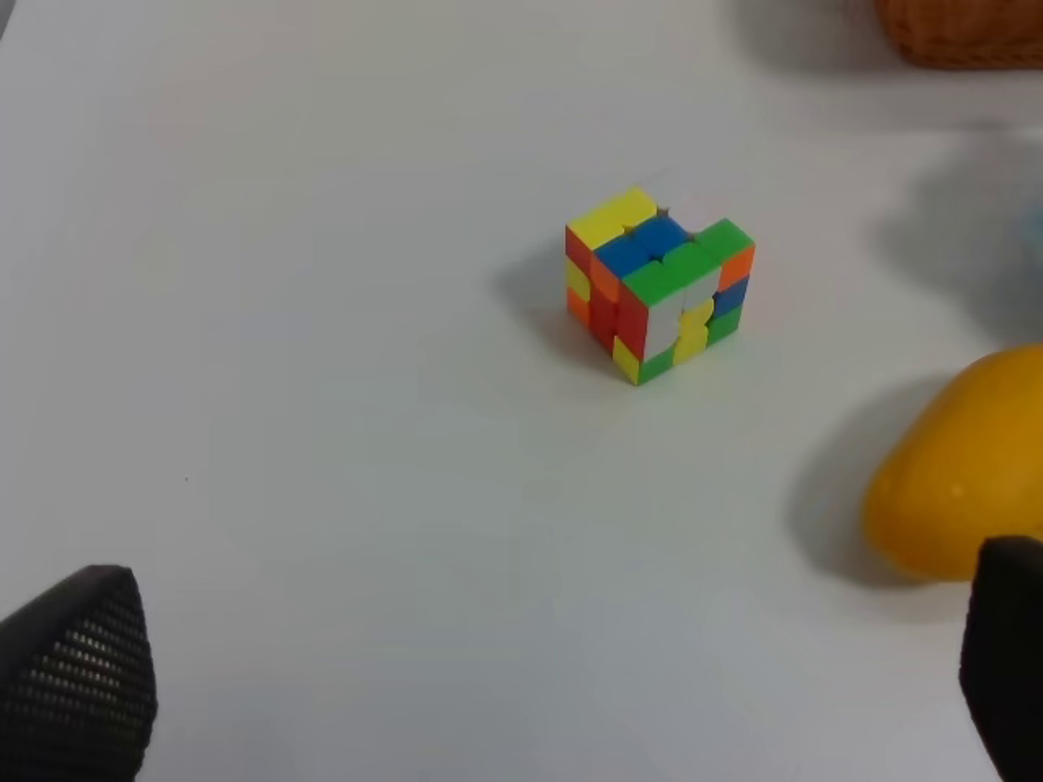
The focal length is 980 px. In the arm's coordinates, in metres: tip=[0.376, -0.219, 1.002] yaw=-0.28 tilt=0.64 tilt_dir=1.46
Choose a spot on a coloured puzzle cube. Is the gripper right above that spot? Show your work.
Coloured puzzle cube: pixel (655, 297)
Spot straight below the gripper: (606, 638)
Offset right in the picture ≈ 0.018 m
Offset up in the picture ≈ 0.103 m
Picture right, in the arm's axes = (cos(yaw), sin(yaw)) = (cos(-0.28), sin(-0.28)) = (0.961, -0.276)
Picture up, in the arm's axes = (-sin(yaw), cos(yaw)) = (0.276, 0.961)
Move = offset right × picture right + offset up × picture up = 0.018 × (0.961, -0.276) + 0.103 × (0.276, 0.961) = (0.046, 0.094) m
Target = tip + move = (0.376, -0.219) + (0.046, 0.094) = (0.422, -0.125) m
Distance to move = √(0.046² + 0.094²) = 0.105 m
Lined up (within 0.02 m)? 0.105 ≥ 0.02, so no
